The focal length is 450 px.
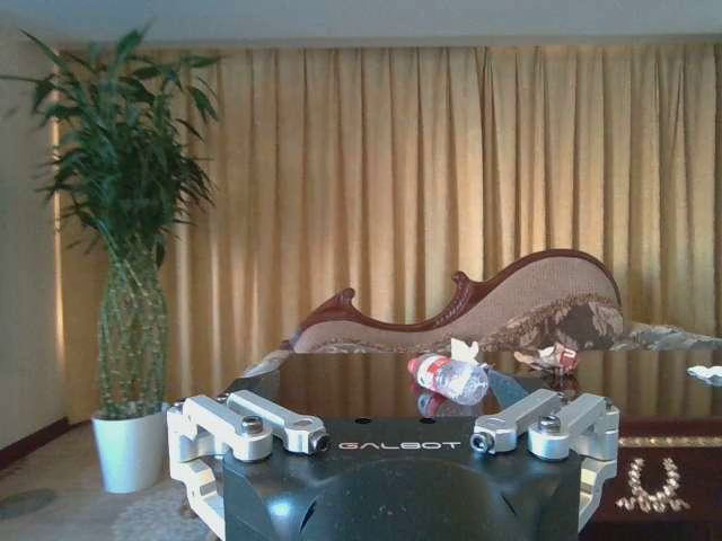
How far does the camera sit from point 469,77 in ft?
8.942

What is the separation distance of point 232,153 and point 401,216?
3.651 feet

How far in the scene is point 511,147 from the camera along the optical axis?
9.091ft

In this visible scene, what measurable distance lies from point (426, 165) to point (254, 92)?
1.158 metres

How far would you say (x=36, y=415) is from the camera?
2.526 m

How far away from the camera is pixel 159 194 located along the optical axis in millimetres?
2035

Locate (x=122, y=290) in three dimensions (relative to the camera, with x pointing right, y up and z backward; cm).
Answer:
(-111.7, -6.6, -205.3)

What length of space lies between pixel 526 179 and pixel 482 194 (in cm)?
32.4

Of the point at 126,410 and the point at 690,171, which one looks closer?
the point at 126,410

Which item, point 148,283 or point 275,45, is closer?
point 148,283

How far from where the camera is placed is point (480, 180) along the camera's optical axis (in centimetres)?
271.7

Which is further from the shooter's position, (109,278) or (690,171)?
(690,171)

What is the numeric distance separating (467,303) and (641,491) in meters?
1.634

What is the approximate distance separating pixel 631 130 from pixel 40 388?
390.1 cm

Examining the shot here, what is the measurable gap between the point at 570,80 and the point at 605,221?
0.914m

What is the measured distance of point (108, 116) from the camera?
6.523ft

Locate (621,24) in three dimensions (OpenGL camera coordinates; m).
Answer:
(1.416, 1.383, -2.419)

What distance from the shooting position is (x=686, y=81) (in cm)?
277.1

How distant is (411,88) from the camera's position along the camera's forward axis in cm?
274.1

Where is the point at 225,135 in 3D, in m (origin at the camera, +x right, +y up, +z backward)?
(-0.854, 0.870, -2.745)

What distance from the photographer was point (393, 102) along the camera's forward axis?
2.742 metres
